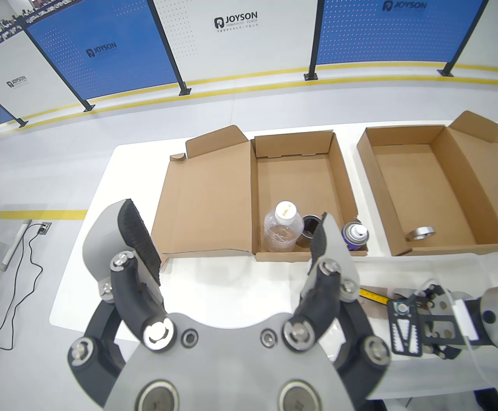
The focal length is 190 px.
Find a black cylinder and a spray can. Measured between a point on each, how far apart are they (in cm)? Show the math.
Black cylinder: pixel (309, 227), depth ≈ 38.1 cm
Spray can: pixel (356, 233), depth ≈ 31.4 cm
Difference across the image ≈ 5.7 cm
Depth difference = 38.1 - 31.4 = 6.7 cm
Straight-line distance = sqrt(difference across the image^2 + depth difference^2) = sqrt(5.7^2 + 6.7^2) = 8.8 cm
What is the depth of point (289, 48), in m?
1.840
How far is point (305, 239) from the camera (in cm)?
37.1
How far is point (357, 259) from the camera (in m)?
0.386
